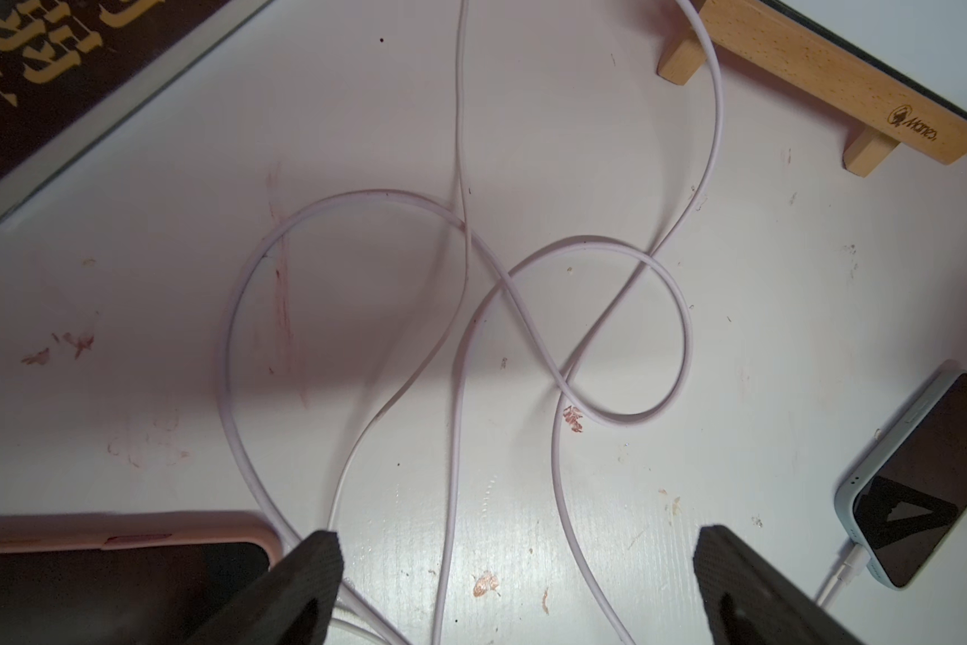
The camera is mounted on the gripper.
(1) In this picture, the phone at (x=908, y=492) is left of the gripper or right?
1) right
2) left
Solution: 1
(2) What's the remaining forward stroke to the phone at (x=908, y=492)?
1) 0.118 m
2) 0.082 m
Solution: 1
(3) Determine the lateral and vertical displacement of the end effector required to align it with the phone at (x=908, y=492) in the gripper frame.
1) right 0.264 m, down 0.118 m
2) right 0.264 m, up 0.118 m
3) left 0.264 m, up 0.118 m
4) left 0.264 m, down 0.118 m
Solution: 1
